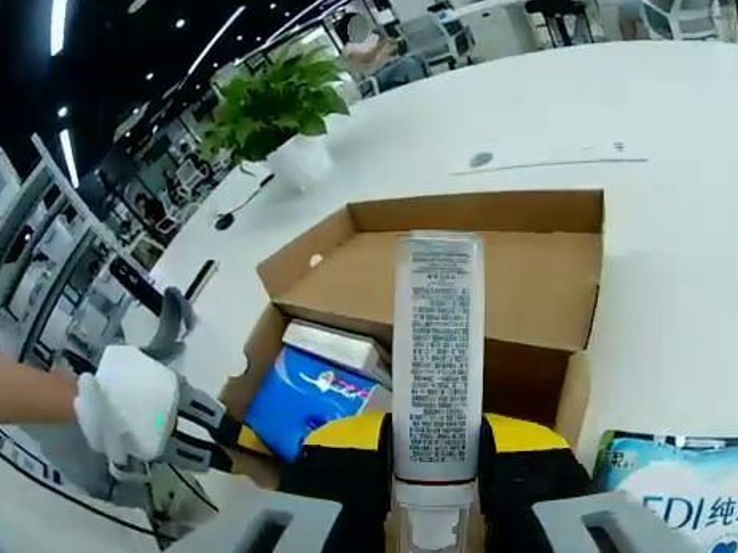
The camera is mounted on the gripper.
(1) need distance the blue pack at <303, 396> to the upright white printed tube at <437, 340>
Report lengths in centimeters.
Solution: They're about 21.3 centimetres apart.
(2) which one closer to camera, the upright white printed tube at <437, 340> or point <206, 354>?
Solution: The nearer one is the upright white printed tube at <437, 340>.
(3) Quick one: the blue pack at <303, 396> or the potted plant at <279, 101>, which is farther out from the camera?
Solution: That would be the potted plant.
